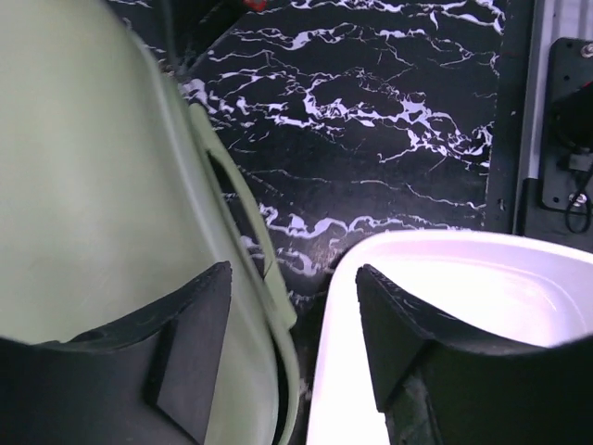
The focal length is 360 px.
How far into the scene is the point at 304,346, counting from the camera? 14.8 in.
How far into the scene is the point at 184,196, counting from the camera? 9.9 in.
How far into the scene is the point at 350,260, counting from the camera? 12.2 in.
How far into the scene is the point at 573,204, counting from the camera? 15.0 in.
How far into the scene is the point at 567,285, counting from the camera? 13.6 in.
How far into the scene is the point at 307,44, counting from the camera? 16.6 in.
